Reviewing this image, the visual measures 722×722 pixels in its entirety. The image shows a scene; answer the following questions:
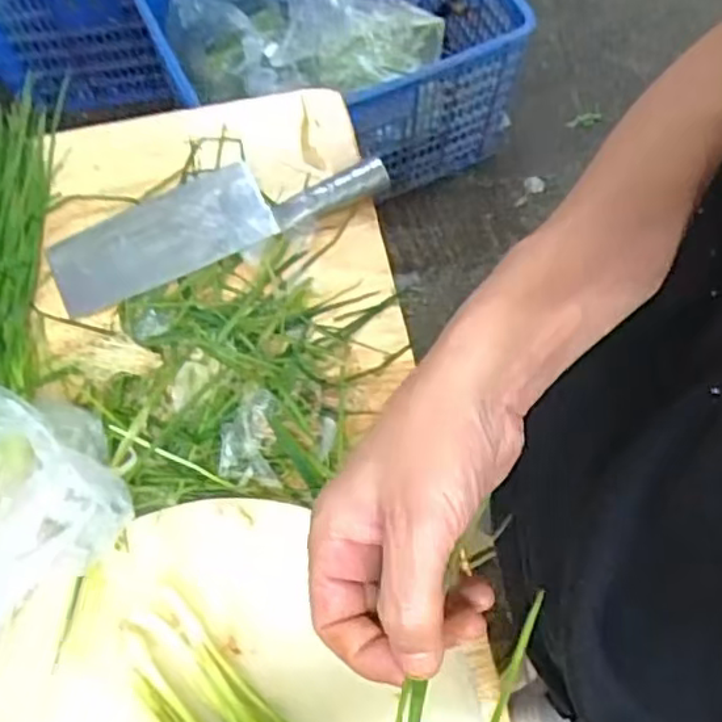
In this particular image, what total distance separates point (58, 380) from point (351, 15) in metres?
1.044

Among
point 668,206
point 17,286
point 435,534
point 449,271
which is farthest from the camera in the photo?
point 449,271

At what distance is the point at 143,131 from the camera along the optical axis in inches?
29.95

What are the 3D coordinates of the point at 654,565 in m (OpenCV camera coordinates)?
(0.135, 0.094, 0.354)

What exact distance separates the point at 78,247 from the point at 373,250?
276 millimetres

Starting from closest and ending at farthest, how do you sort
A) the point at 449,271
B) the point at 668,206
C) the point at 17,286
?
the point at 668,206
the point at 17,286
the point at 449,271

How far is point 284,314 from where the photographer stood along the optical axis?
686 millimetres

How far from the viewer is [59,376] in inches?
25.21

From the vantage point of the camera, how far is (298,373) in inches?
25.00

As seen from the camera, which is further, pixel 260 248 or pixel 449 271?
pixel 449 271

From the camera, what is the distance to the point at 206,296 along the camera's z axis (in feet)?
2.302

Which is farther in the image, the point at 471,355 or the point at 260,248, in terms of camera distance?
the point at 260,248

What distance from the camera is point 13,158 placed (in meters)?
0.730

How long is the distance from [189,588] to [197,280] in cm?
28.0

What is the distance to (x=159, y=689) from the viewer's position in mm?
542

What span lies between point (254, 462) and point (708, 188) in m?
0.410

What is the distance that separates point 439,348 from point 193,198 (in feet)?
1.582

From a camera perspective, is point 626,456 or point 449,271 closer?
point 626,456

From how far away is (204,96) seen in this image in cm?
136.3

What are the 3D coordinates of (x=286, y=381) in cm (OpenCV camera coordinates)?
(-6.1, 1.7, 63.3)

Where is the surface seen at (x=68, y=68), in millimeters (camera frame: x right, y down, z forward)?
(-592, -592, 1565)

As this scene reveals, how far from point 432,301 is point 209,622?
3.328 ft

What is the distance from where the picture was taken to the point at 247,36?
1.352 m
